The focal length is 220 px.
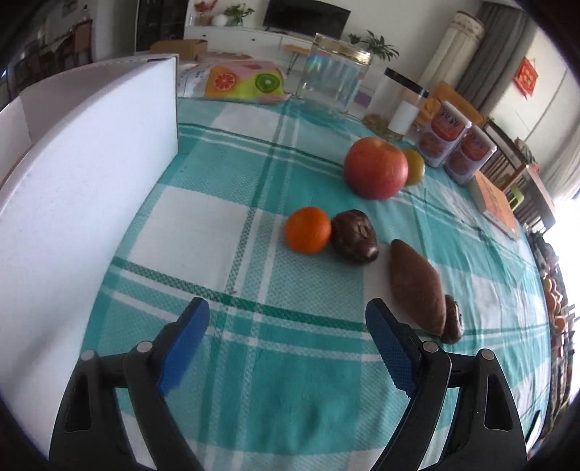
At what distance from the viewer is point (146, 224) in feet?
0.475

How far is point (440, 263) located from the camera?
0.670 ft

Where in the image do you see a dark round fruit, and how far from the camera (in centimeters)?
[355,236], 15.5 centimeters

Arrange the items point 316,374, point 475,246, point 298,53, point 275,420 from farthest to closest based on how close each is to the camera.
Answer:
point 298,53, point 475,246, point 316,374, point 275,420

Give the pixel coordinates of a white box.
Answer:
(91, 188)

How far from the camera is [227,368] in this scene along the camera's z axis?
4.44 inches

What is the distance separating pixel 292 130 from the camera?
257 mm

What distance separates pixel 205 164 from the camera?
0.625 ft

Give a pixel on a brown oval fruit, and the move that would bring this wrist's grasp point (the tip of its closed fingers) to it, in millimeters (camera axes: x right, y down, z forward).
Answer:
(417, 286), offset (97, 0, 14)

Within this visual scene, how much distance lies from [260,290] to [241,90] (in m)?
0.266

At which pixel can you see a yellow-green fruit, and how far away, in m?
(414,167), 0.231 m

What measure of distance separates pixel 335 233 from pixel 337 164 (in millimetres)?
119

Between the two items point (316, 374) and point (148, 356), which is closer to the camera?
point (148, 356)

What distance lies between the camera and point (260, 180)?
197 millimetres

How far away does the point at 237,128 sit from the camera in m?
0.232

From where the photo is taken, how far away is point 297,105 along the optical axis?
0.303 meters

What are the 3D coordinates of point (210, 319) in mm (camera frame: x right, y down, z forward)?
(-47, 49, 126)

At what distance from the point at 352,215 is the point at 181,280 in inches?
5.11

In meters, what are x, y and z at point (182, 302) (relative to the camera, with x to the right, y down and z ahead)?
(-0.065, 0.039, 0.126)

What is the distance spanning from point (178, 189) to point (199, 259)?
0.223ft

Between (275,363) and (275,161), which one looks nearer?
(275,363)
